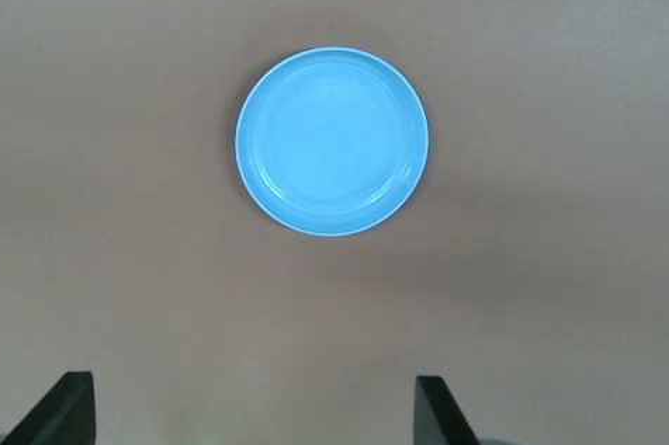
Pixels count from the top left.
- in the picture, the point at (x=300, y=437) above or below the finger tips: below
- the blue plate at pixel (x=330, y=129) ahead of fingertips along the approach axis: 41.6 cm
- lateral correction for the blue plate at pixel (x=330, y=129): right
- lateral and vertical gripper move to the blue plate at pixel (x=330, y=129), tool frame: right: 5.1 cm, up: 7.4 cm
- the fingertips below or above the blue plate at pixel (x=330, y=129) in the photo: below
